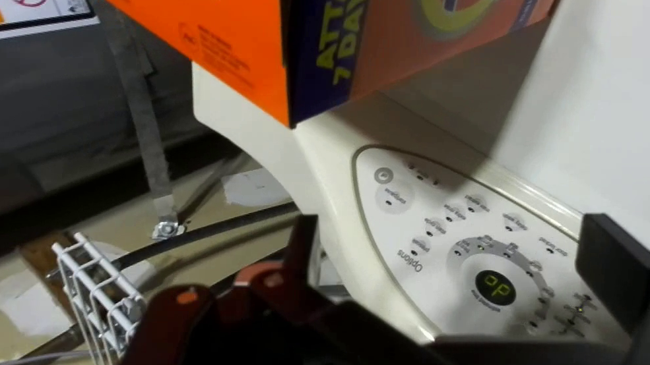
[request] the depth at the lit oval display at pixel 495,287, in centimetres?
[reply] 38.5 cm
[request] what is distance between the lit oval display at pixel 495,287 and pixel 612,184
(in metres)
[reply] 0.132 m
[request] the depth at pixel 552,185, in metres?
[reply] 0.425 m
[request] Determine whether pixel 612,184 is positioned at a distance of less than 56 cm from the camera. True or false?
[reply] True
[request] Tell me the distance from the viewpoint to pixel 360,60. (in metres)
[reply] 0.209 m
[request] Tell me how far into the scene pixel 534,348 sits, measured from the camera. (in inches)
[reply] 3.6 in
